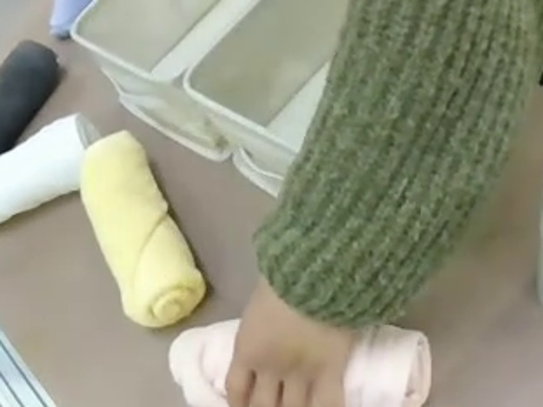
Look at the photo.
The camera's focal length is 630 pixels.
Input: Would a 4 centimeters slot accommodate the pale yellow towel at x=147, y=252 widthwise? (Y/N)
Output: N.
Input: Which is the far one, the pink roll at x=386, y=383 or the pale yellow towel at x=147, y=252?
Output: That's the pale yellow towel.
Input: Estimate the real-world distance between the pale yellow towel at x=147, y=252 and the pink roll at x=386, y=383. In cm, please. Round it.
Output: It comes to 27 centimeters.
